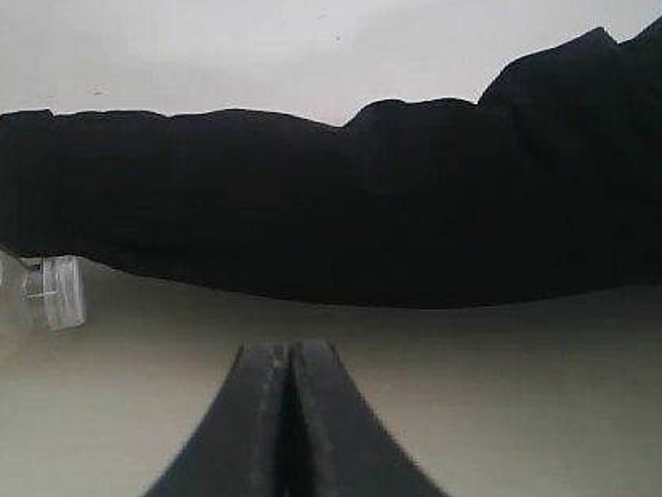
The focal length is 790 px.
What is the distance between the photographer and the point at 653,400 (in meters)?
0.415

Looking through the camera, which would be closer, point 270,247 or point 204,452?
point 204,452

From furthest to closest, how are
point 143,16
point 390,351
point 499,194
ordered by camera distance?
1. point 143,16
2. point 390,351
3. point 499,194

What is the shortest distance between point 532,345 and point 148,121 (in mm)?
241

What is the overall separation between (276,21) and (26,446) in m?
0.400

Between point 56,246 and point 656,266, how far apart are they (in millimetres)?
298

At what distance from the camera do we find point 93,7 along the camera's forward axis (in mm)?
619

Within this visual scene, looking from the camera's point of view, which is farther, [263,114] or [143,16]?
[143,16]

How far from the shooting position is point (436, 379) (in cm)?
42.6

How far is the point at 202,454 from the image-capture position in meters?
0.086

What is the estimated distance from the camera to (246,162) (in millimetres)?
386

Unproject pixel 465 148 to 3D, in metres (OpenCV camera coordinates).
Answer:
(0.064, -0.048, 0.377)

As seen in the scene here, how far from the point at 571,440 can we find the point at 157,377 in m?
0.208

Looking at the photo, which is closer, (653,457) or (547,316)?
(653,457)

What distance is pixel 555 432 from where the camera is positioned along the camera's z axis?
15.59 inches

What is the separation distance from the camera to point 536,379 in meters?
0.426

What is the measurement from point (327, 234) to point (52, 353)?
17.6 cm

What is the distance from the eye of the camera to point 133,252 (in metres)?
0.402

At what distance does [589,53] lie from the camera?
1.244 feet

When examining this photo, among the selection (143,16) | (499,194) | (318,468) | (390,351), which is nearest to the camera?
(318,468)

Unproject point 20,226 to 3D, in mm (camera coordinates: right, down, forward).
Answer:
(-159, -11, 396)

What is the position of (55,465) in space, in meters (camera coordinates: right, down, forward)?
(-0.130, 0.102, 0.376)

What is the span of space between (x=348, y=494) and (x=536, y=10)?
25.83 inches
